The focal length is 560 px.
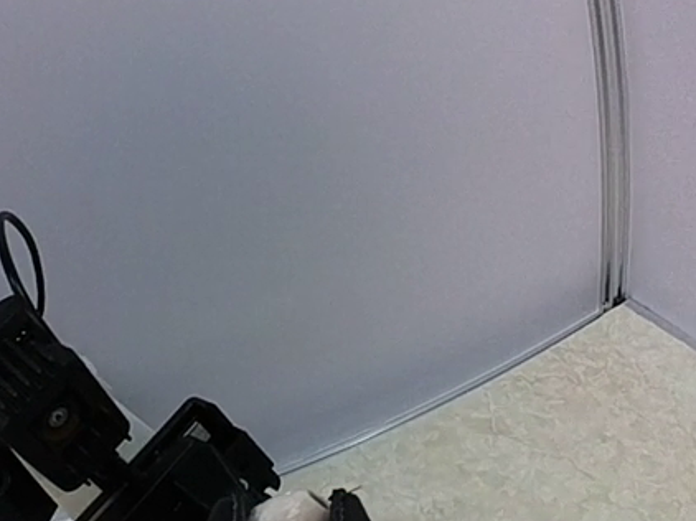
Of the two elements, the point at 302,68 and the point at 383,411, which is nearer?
the point at 302,68

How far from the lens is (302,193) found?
0.568 m

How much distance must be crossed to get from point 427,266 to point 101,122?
0.397 meters

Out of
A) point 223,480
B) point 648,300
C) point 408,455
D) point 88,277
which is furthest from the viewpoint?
point 648,300

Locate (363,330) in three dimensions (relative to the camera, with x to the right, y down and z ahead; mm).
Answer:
(19, 82, 663)

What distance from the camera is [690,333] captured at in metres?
0.684

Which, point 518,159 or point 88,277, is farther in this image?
point 518,159

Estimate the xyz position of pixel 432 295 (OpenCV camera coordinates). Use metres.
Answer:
(0.104, 0.043, 0.685)

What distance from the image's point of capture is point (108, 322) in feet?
1.762

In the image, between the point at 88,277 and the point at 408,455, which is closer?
the point at 88,277

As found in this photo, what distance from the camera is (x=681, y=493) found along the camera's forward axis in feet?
1.600

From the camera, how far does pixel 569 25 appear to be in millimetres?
621

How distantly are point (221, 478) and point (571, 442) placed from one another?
0.518m

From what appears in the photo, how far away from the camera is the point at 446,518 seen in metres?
0.546

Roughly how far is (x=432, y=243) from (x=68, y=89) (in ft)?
1.404

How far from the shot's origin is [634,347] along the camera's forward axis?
0.693 meters

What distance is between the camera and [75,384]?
0.152 m

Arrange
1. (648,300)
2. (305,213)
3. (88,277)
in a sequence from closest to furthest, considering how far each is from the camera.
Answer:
(88,277) < (305,213) < (648,300)

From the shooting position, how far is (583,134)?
692mm

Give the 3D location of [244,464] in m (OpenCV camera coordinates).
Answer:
(-0.043, 0.089, 0.232)

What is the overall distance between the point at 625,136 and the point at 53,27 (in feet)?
2.267

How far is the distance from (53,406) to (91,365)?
0.442m

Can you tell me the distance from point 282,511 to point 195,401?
0.497 ft
